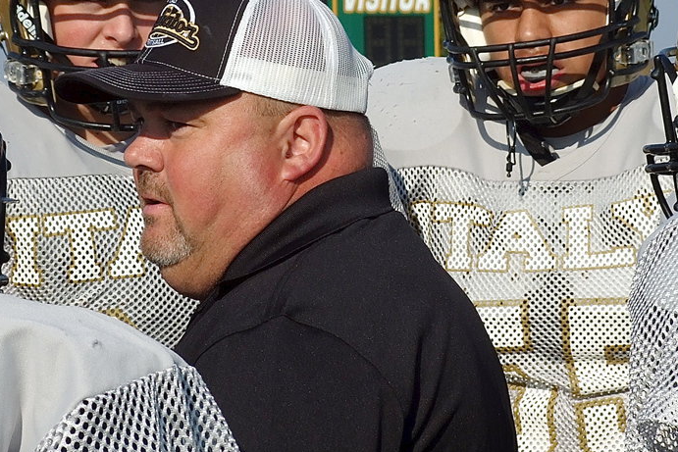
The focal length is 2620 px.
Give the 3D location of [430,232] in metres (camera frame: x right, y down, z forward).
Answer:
(0.23, 0.02, 6.65)

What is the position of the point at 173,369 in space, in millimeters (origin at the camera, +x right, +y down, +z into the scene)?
(-170, 147, 2684)

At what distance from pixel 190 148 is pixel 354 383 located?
901mm

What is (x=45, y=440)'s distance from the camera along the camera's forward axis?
2.49 m

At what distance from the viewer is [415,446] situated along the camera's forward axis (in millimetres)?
3654

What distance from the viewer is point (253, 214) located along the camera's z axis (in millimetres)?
4252

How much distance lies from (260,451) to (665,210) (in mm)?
2027

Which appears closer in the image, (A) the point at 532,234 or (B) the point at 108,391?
(B) the point at 108,391

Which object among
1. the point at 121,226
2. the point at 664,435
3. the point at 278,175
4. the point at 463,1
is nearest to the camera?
the point at 664,435

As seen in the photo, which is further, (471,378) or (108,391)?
(471,378)

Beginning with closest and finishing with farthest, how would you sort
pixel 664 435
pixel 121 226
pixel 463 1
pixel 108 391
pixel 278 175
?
pixel 108 391 < pixel 664 435 < pixel 278 175 < pixel 121 226 < pixel 463 1

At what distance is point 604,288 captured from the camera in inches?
253

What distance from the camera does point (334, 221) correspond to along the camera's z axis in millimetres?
4059

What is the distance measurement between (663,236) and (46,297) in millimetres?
2830

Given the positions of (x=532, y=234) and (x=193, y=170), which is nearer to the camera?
(x=193, y=170)

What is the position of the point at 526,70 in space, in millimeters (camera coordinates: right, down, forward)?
(504, -420, 7063)

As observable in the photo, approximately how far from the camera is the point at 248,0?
4385 millimetres

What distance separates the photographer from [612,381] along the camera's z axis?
635 centimetres

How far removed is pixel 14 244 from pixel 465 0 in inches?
74.9

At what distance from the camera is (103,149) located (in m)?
6.84

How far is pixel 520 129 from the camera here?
23.3ft

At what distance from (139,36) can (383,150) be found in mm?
725

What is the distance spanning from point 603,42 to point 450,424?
3.42m
